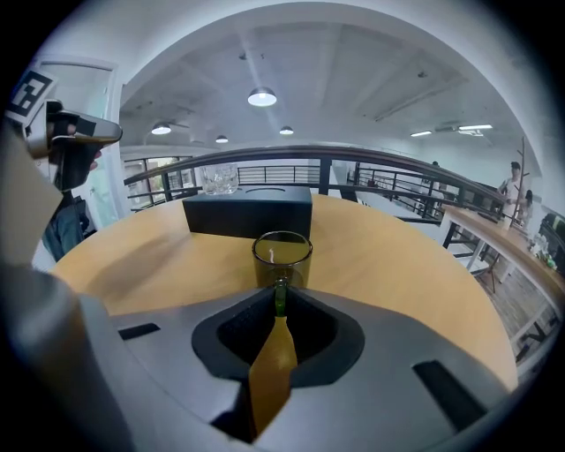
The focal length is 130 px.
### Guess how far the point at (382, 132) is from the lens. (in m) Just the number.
4.143

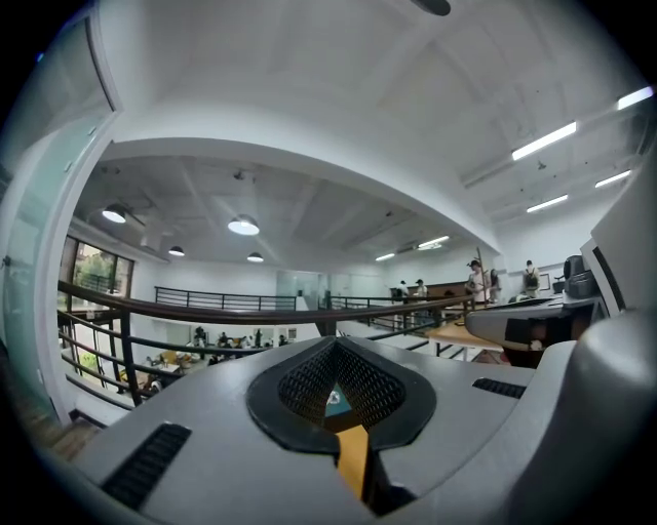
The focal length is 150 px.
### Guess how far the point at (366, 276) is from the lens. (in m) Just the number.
6.907

